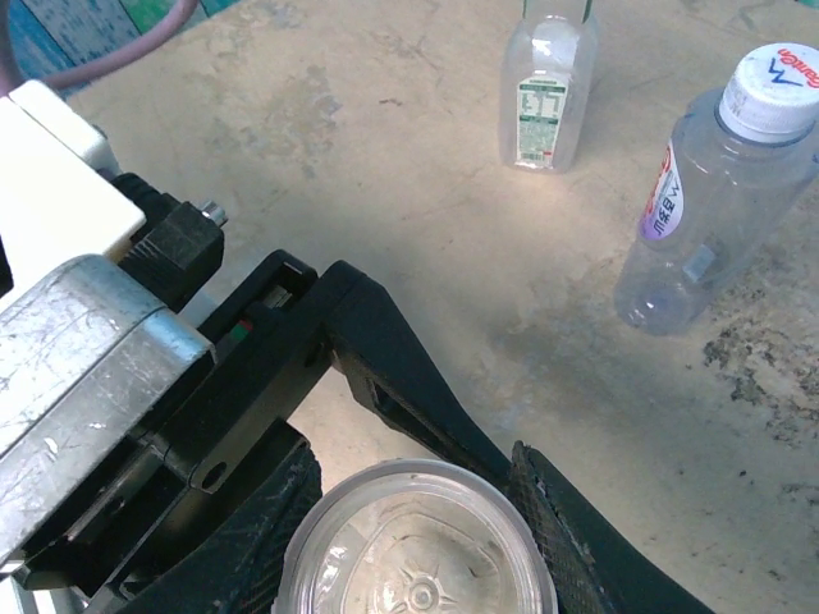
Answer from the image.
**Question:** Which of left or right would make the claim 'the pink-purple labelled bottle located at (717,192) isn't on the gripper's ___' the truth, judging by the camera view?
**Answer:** left

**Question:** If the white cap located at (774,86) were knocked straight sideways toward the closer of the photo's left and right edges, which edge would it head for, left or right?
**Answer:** right

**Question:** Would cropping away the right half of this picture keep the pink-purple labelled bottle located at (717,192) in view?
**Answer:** no

